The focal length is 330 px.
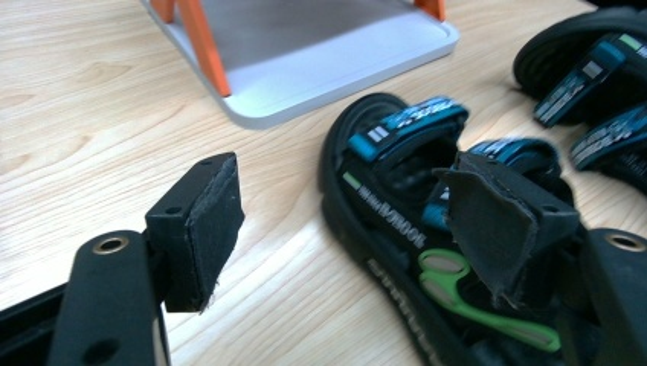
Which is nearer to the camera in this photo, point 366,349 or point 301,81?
point 366,349

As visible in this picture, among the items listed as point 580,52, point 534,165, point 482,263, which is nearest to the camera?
point 482,263

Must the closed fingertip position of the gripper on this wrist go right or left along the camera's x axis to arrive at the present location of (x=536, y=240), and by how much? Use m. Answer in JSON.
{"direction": "right", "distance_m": 0.041}

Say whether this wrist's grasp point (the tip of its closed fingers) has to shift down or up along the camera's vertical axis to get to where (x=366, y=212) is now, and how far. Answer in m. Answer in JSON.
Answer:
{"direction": "down", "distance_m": 0.019}

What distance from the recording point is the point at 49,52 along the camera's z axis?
261 millimetres

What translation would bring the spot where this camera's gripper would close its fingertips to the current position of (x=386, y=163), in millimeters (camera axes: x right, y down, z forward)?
(26, -5, 56)

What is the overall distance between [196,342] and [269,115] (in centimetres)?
14.8

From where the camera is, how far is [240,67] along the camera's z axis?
0.858 feet

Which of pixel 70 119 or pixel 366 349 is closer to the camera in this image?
pixel 366 349

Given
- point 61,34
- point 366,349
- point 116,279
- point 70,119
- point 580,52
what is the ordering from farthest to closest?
point 61,34
point 580,52
point 70,119
point 366,349
point 116,279

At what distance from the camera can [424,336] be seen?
0.148 metres

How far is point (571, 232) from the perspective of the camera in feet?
0.232

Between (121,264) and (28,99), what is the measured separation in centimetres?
24.6

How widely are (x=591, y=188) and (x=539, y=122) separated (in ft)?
0.225

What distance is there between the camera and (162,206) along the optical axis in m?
0.075

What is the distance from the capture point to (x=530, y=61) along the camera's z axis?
0.271 meters

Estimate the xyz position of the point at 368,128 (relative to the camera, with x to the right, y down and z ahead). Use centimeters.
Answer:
(2.3, -2.8, 17.1)

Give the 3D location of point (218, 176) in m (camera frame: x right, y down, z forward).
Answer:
(-0.029, -0.002, 0.092)

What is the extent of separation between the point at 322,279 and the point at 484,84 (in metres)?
0.241

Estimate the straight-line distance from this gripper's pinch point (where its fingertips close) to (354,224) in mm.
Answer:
69

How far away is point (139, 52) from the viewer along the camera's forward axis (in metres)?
0.273

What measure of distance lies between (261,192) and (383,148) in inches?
3.32

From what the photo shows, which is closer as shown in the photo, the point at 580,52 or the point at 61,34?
the point at 580,52

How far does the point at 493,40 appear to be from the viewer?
354 mm

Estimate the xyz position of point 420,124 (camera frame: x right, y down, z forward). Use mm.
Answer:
(49, -30, 167)

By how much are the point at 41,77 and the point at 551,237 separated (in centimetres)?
32.4

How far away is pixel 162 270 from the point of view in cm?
7.2
